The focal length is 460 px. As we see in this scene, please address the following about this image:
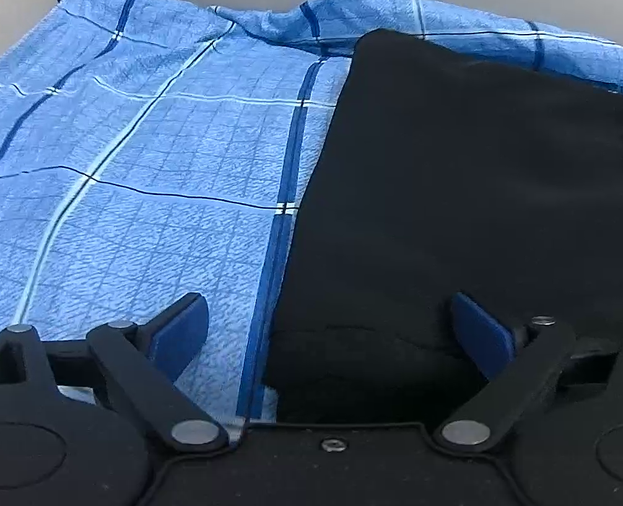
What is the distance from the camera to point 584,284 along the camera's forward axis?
0.159 metres

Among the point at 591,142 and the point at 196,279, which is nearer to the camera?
the point at 196,279

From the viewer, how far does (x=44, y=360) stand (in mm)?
81

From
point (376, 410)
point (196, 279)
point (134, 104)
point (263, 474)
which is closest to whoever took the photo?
point (263, 474)

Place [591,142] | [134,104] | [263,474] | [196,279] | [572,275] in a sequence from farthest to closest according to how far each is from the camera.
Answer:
[134,104] > [591,142] > [196,279] > [572,275] > [263,474]

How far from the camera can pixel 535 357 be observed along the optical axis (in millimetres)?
83

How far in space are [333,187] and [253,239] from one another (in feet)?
0.143

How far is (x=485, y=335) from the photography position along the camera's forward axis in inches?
4.53

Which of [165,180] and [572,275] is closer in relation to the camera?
[572,275]

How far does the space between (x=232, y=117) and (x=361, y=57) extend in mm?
91

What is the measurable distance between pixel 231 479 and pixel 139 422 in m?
0.023

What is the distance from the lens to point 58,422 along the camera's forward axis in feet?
0.202

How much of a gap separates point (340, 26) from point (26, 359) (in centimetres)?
40.0

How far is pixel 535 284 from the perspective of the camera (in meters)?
0.160

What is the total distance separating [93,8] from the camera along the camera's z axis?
37.2cm

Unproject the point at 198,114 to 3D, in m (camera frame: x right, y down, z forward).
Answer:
(-0.075, -0.089, 0.287)

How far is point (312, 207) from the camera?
18.8 cm

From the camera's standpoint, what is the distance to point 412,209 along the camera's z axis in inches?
7.42

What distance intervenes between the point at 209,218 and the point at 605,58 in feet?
1.253

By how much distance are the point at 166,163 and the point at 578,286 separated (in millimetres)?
215

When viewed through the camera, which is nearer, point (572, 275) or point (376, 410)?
point (376, 410)

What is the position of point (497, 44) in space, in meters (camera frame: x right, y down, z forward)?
(0.167, -0.184, 0.359)

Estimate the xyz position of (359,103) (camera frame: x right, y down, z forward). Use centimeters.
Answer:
(2.5, -7.9, 23.5)
